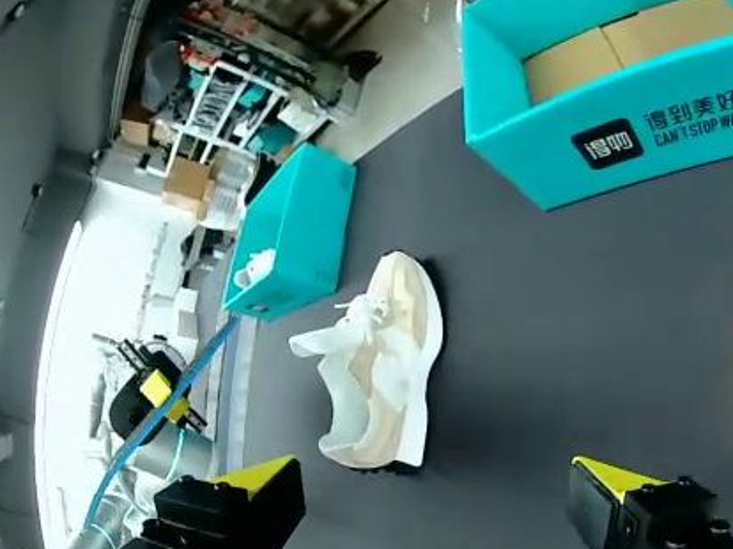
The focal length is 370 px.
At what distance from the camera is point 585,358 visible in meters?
0.29

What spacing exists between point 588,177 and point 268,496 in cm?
36.7

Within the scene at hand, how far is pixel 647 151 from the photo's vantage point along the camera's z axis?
253mm

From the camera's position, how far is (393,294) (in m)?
0.46

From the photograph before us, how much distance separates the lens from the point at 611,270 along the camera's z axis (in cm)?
29.7

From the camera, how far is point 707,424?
0.589 feet

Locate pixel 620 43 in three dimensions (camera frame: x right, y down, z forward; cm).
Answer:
(31.1, -33.2, 34.2)

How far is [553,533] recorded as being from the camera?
25.2cm

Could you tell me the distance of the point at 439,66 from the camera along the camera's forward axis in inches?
91.36

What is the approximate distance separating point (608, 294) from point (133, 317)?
506.2 cm

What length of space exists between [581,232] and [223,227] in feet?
9.81

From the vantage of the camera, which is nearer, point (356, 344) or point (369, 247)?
point (356, 344)

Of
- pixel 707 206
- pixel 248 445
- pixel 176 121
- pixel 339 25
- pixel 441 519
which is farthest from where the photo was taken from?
pixel 339 25

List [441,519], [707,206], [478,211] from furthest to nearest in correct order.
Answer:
[478,211] > [441,519] > [707,206]

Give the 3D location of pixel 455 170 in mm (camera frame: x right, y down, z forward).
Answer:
(129, -159, 537)

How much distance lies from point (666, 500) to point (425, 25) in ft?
12.02

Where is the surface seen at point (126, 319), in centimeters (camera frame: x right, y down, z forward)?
(-314.5, 43.8, 407.8)

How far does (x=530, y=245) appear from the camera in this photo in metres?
0.39

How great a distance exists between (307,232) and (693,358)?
0.64 m

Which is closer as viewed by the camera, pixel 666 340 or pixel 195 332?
pixel 666 340

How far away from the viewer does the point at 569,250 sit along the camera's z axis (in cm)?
34.3

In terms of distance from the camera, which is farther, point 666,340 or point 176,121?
point 176,121

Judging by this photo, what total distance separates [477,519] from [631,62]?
1.918ft
